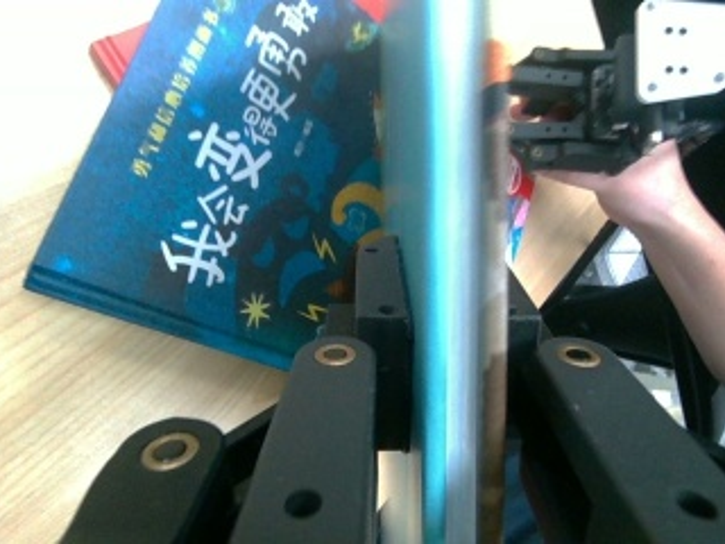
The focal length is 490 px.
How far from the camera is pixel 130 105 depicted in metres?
0.226

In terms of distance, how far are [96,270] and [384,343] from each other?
0.604ft

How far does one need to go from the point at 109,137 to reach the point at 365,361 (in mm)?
200

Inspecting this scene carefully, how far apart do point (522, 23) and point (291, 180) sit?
10.93 inches

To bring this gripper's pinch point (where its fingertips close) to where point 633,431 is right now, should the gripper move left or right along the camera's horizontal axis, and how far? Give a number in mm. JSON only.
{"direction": "right", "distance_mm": 19}

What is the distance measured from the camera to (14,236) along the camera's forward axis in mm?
218

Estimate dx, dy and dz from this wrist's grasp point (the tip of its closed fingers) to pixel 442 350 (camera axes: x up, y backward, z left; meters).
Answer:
(-0.009, 0.040, 0.001)

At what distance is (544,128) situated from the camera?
11.64 inches

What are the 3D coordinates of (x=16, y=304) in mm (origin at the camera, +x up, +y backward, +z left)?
(-15, -220, 153)

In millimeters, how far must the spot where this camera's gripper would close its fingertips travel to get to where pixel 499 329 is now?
42

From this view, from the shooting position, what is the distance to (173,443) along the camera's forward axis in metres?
0.062

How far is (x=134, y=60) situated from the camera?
22.7 cm

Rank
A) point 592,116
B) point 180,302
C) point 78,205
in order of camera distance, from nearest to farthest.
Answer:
1. point 78,205
2. point 180,302
3. point 592,116

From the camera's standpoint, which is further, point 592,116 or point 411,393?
point 592,116

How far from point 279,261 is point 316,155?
0.213ft

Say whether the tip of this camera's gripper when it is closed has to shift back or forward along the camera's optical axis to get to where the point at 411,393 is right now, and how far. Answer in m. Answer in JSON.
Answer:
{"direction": "back", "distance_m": 0.027}

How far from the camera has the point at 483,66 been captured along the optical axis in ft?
0.231

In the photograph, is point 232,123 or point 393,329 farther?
point 232,123

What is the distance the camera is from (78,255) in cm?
21.6

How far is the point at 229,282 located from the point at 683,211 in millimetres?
307

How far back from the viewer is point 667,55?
9.44 inches

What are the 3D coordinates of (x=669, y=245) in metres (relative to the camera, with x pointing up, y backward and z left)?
(0.019, -0.352, -0.225)

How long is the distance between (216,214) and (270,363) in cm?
8.5

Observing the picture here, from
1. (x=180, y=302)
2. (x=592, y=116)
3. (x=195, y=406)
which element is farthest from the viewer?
(x=592, y=116)

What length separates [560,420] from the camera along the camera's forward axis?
0.065 meters

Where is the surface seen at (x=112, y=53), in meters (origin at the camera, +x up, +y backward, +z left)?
(0.101, -0.228, 0.115)

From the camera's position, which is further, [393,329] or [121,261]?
[121,261]
